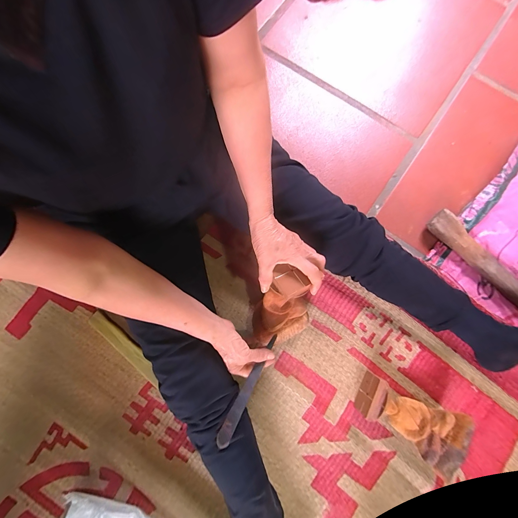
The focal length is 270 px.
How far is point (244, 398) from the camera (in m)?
0.46
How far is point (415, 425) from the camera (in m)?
0.47
